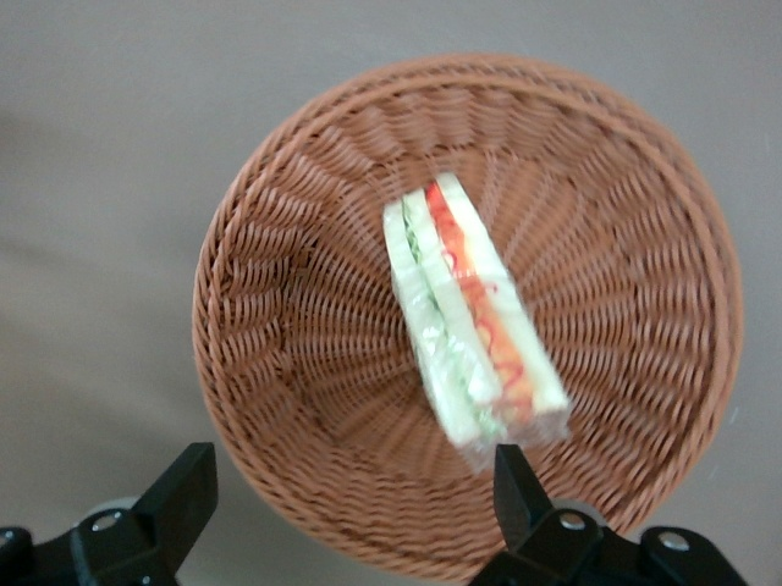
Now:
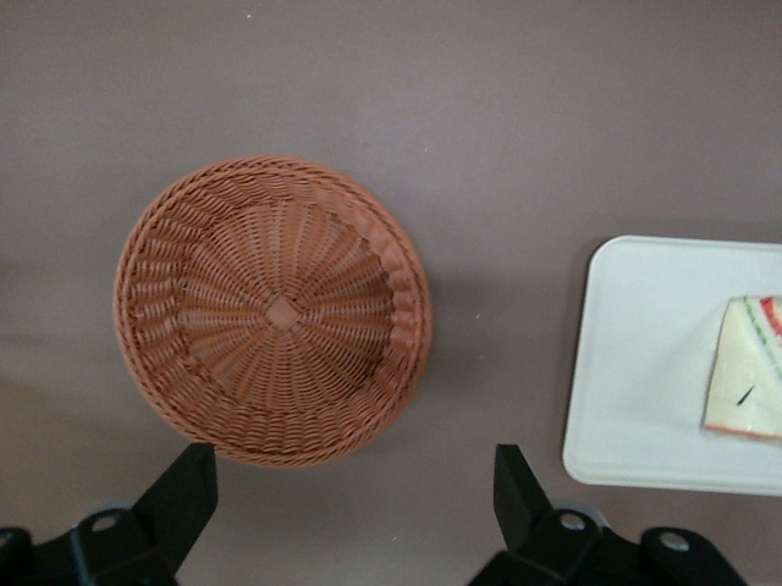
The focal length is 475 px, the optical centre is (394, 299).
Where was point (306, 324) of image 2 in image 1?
hidden
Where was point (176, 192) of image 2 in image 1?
[377, 84]
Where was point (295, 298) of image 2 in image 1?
hidden
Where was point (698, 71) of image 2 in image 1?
out of view
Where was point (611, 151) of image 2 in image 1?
out of view
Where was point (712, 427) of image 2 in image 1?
out of view
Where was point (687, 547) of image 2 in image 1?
on the gripper
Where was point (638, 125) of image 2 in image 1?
out of view
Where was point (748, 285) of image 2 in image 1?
out of view
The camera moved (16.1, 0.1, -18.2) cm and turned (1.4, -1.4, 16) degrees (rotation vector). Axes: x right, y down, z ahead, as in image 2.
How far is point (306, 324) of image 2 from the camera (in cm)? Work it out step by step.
In image 1: hidden, so can't triangulate
Depth ~ 47.4 cm
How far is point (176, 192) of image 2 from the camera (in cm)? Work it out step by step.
In image 1: (377, 84)
Lens distortion: small
Corrected for the turn = (377, 84) rotated by (-1.4, 1.4, -16) degrees = (332, 109)
Disparity in x = 332 - 176 = 156 px
Pixels from centre = 332 - 394 = -62 px
Depth = (focal length * move right - pixels from centre * move ahead) / disparity = (475 * 16.1 - (-62) * (-18.2)) / 156 = (7647.5 - 1128.4) / 156 = 6519.1 / 156 = 41.8 cm
